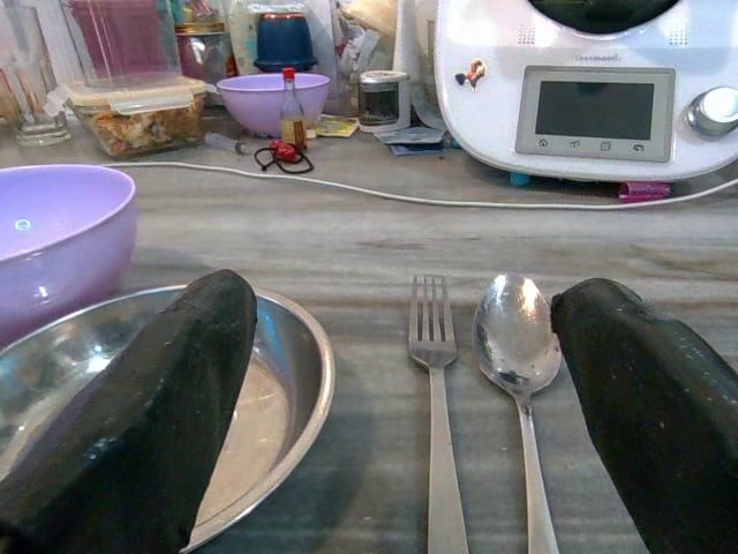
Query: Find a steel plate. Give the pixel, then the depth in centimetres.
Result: x=290, y=381, 19.3 centimetres
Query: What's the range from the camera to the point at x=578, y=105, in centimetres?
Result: approximately 40.4 centimetres
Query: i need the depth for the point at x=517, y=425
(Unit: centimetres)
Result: approximately 19.1 centimetres
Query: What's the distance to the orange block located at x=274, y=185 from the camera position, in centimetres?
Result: not in the image
